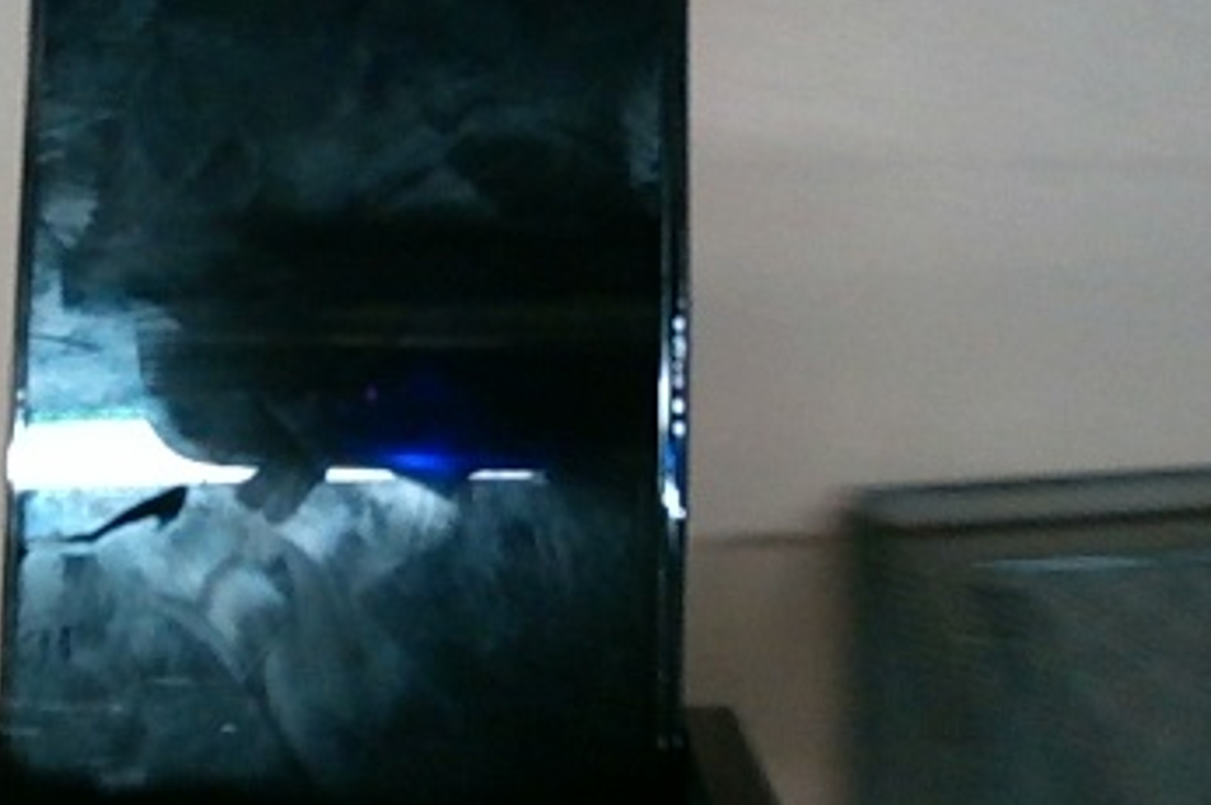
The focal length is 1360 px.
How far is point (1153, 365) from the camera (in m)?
0.38
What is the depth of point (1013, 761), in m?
0.38
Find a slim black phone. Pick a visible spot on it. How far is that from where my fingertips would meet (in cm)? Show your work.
Where the fingertips would meet: pixel (353, 757), depth: about 16.4 cm
Slim black phone: pixel (344, 460), depth: about 13.7 cm
Forward = object depth - fingertip depth = 13.7 - 16.4 = -2.7 cm
Right of the fingertips: about 0.1 cm
Down from the fingertips: about -4.0 cm
Total distance = sqrt(forward^2 + right^2 + down^2) = sqrt((-2.7)^2 + 0.1^2 + (-4.0)^2) = 4.8 cm
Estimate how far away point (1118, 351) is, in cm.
38.1
